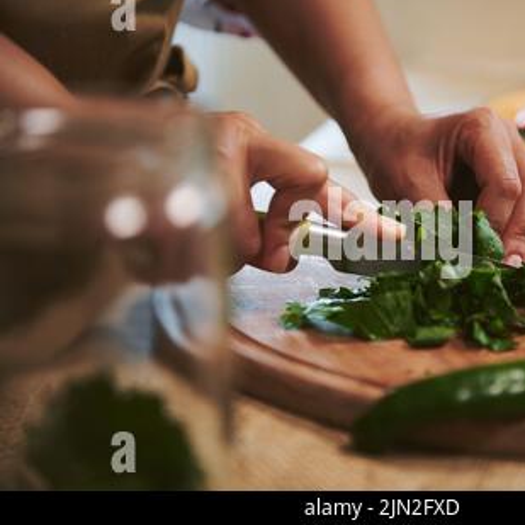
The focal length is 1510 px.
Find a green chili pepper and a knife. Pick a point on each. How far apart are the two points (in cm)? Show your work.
Green chili pepper: pixel (513, 391), depth ≈ 56.4 cm
Knife: pixel (361, 262), depth ≈ 69.7 cm
Gap across the image ≈ 7.6 cm
Depth gap = 69.7 − 56.4 = 13.3 cm
Straight-line distance = √(gap across the image² + depth gap²) = √(7.6² + 13.3²) = 15.3 cm
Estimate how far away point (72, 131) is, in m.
0.512
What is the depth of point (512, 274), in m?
0.658
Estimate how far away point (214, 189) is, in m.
0.511
